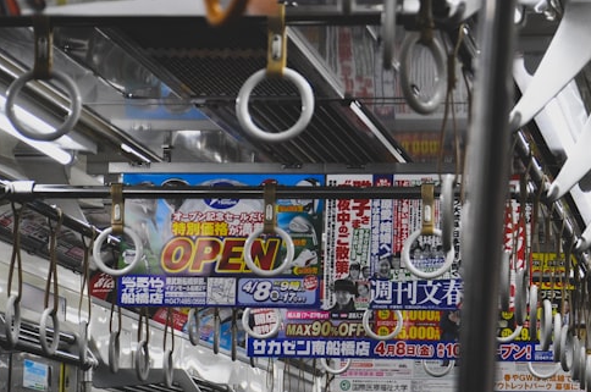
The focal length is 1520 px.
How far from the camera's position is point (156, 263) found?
297 inches

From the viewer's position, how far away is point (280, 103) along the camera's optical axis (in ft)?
21.2

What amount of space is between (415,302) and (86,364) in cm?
223

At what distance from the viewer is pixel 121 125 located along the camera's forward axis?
7.80 meters

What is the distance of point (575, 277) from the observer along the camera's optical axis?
6.97 meters

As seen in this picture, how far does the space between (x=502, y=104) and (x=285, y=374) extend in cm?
1493

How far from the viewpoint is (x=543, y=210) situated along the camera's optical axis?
6.07m

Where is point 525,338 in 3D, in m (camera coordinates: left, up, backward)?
(-1.40, -0.87, -9.19)

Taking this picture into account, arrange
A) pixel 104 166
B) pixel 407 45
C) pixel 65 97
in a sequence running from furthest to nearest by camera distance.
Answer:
pixel 104 166 > pixel 65 97 > pixel 407 45

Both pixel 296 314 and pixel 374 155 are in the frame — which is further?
pixel 296 314

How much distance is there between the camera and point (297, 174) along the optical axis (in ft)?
22.5

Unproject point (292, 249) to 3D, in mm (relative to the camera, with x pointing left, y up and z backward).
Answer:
(11, -191, -5380)

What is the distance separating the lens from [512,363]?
10839 mm

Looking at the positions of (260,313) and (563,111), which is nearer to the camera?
(563,111)

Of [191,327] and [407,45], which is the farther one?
[191,327]

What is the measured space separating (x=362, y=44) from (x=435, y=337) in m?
4.07

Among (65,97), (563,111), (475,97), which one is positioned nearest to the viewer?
(475,97)

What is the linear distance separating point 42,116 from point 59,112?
0.32ft

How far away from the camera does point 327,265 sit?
778 cm

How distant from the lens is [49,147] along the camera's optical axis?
841 cm

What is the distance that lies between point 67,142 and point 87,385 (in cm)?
218

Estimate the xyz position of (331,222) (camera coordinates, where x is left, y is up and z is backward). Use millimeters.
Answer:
(-185, -138, -7795)

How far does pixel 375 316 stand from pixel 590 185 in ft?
10.4
